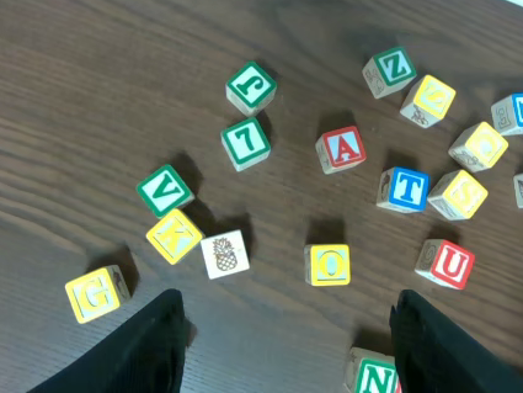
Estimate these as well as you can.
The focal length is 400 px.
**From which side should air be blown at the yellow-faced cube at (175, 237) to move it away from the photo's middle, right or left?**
Right.

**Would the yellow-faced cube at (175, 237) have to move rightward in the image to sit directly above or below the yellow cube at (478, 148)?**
Yes.

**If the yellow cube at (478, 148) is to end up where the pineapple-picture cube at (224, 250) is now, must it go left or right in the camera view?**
Left.

